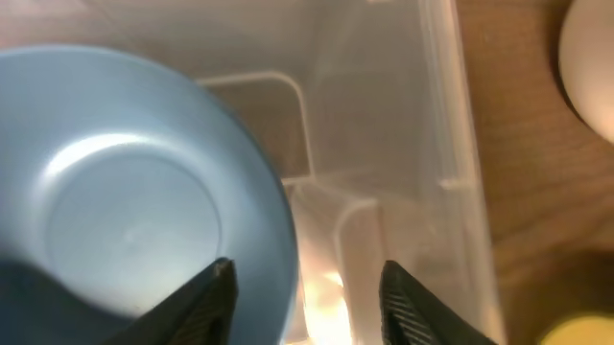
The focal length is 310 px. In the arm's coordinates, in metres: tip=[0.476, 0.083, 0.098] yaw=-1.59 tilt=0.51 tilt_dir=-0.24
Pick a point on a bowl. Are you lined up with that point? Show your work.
Bowl: at (134, 211)
Going straight down, the gripper lands at: (284, 237)
Gap right in the image ≈ -0.087 m
Gap up in the image ≈ 0.017 m
Image right, in the arm's axes = (cos(yaw), sin(yaw)) = (cos(-1.59), sin(-1.59)) = (-0.019, -1.000)
Image up, in the arm's axes = (-sin(yaw), cos(yaw)) = (1.000, -0.019)
Move = gap right × image right + gap up × image up = -0.087 × (-0.019, -1.000) + 0.017 × (1.000, -0.019) = (0.019, 0.087) m
Target = tip + move = (0.476, 0.083) + (0.019, 0.087) = (0.495, 0.170) m
Distance to move = √(0.019² + 0.087²) = 0.089 m
Lined up (within 0.02 m)? 0.089 ≥ 0.02, so no
